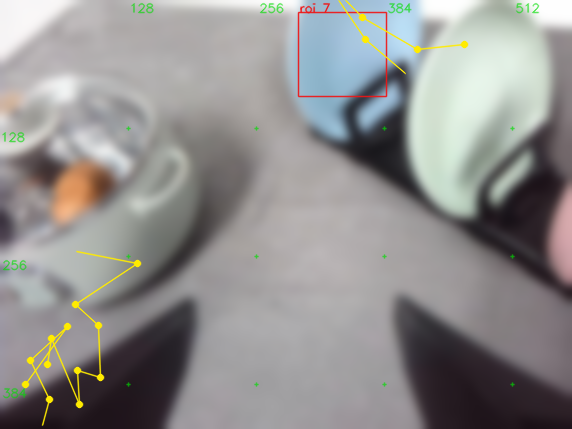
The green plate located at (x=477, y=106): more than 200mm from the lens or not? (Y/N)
Y
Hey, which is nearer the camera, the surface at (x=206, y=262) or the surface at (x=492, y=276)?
surface at (x=492, y=276)
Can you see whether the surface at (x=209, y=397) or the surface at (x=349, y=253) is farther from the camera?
surface at (x=349, y=253)
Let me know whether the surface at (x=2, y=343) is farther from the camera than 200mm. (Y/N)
Y
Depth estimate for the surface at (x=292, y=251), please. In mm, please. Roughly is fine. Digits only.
452
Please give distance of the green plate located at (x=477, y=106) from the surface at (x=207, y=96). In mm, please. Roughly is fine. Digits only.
410
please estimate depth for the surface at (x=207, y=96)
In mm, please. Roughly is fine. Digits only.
649
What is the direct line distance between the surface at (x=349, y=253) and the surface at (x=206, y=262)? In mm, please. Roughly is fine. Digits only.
163
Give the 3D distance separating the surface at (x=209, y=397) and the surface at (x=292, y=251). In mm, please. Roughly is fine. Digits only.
167
